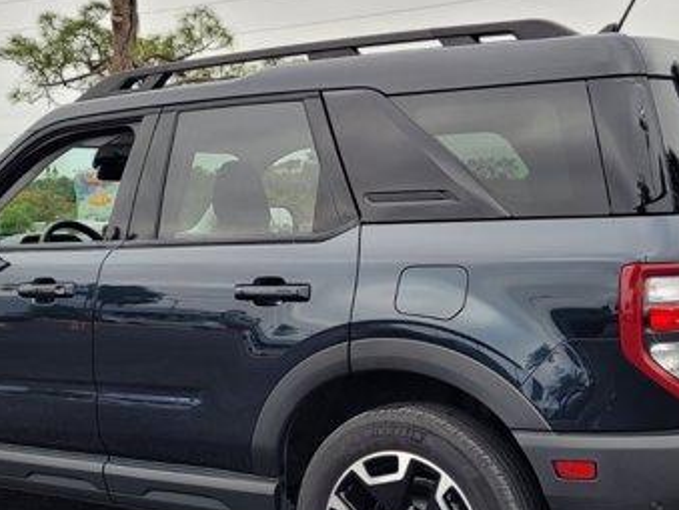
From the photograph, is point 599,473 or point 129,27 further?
point 129,27

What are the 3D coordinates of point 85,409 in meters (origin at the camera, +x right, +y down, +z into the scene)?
(-0.93, 0.56, 3.86)

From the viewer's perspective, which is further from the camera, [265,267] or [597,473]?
[265,267]

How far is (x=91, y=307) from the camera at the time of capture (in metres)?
3.84

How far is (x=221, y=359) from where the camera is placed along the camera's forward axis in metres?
3.53

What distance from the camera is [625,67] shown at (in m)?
3.10

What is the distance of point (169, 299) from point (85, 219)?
0.85 metres

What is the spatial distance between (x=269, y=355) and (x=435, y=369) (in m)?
0.59

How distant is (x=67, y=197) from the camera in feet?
14.7

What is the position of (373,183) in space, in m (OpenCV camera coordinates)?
(0.11, -0.23, 3.41)

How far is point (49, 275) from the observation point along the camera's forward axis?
157 inches

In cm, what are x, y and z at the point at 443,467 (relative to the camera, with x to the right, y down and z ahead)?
(30, 62, 309)

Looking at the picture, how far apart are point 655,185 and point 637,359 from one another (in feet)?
1.63

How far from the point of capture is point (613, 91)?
3093 millimetres

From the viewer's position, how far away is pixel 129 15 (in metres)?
16.8

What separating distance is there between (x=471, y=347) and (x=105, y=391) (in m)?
1.44

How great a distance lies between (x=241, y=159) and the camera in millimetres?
3769

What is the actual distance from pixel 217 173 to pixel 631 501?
1810 mm

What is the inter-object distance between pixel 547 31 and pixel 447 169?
0.55 metres

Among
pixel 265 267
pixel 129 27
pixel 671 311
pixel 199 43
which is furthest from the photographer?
pixel 199 43

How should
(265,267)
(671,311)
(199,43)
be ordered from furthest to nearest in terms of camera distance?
(199,43)
(265,267)
(671,311)

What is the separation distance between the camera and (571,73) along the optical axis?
3.16 m

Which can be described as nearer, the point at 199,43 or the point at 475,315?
the point at 475,315
